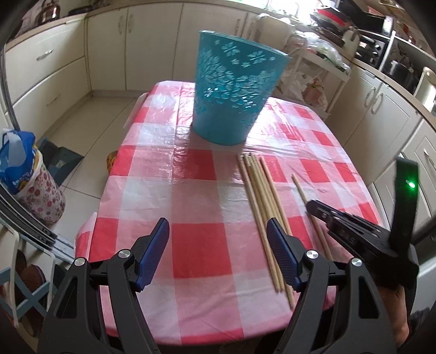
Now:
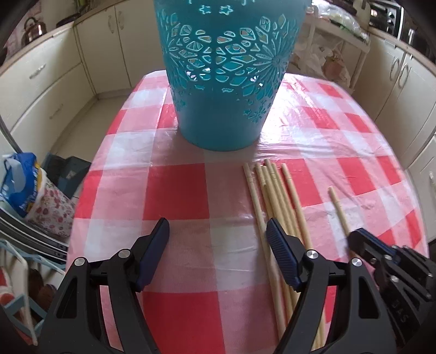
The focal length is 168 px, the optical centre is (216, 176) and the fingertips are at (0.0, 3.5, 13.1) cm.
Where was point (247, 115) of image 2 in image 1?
[242, 122]
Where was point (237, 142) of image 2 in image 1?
[233, 140]
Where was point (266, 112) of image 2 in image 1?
[253, 123]
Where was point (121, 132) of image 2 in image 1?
[148, 123]
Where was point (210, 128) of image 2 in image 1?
[218, 128]
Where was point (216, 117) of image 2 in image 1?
[224, 121]
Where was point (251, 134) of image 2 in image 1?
[242, 136]
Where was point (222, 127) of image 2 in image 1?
[226, 128]
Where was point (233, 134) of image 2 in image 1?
[232, 135]
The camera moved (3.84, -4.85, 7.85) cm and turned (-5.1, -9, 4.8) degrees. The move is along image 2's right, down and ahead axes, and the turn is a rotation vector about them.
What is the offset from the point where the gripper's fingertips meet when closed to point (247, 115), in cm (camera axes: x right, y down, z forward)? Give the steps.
In image 1: (242, 122)
Lens distortion: small
With the camera's turn undone = (242, 122) rotated by (5.1, 9, -4.8) degrees = (266, 99)
Parallax in x = 266 - 247 = 19 px
Pixels from centre = 266 - 216 = 50 px
Depth = (focal length * move right - pixels from centre * move ahead) / parallax = (168 * 3.84 - 50 * 7.85) / 19 = (645.12 - 392.5) / 19 = 252.62 / 19 = 13.3 cm
Right of the camera ≈ 2.6 cm
Down from the camera ≈ -5.2 cm
Offset = (right, down, depth) - fingertips = (2.6, -5.2, 13.3) - (0.0, 3.5, 13.1) = (2.6, -8.7, 0.2) cm
Between the fingers? no
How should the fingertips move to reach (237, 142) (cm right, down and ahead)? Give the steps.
In image 1: (233, 140)
Lens distortion: small
With the camera's turn undone = (233, 140) rotated by (5.1, 9, -4.8) degrees = (257, 120)
Parallax in y = 120 - 142 = -22 px
Pixels from centre = 120 - 176 = -56 px
Depth = (focal length * move down - pixels from centre * move ahead) / parallax = (168 * (-4.85) - (-56) * 7.85) / (-22) = (-814.8 - (-439.6)) / (-22) = -375.2 / (-22) = 17.1 cm
Right of the camera = (x - centre x) * depth / focal length = (237 - 216) * 17.1 / 168 = 2.1 cm
Down from the camera = (y - centre y) * depth / focal length = (142 - 176) * 17.1 / 168 = -3.5 cm
Offset = (right, down, depth) - fingertips = (2.1, -3.5, 17.1) - (0.0, 3.5, 13.1) = (2.1, -7.0, 4.0) cm
Between the fingers? no
